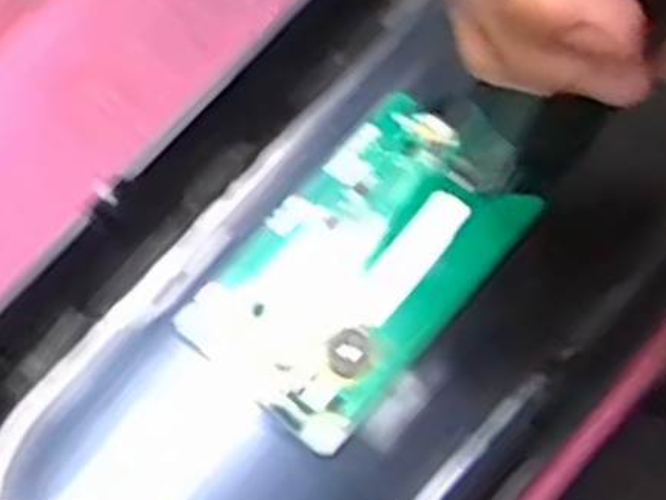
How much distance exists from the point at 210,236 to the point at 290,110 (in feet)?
0.175

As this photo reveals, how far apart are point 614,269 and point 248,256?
0.551ft

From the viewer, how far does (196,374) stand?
0.338 meters

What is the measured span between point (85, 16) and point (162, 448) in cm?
15.0

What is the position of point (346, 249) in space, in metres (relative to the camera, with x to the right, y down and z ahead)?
(0.004, 0.000, 0.351)

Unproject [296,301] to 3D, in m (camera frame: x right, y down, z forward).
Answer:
(-0.011, 0.016, 0.345)

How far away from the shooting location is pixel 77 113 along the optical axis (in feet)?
1.192

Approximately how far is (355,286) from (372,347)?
0.023 meters

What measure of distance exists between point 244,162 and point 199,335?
2.42 inches

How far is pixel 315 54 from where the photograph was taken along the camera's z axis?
0.371m

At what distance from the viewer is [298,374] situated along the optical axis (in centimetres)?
33.9

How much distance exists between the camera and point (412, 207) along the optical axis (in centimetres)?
35.5

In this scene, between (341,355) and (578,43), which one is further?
(341,355)

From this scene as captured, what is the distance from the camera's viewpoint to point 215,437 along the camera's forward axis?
1.103 ft

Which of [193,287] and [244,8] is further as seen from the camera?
[244,8]

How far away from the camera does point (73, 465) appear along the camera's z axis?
1.058 feet

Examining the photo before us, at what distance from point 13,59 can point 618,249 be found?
241 mm

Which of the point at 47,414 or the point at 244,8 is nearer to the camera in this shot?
the point at 47,414

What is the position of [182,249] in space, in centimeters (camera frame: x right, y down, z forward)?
(-4.7, 0.0, 34.9)

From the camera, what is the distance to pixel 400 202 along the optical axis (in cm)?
35.5

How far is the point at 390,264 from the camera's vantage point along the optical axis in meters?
0.351

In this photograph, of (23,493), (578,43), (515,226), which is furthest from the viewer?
(515,226)

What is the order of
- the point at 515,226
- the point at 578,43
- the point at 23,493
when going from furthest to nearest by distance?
the point at 515,226
the point at 23,493
the point at 578,43
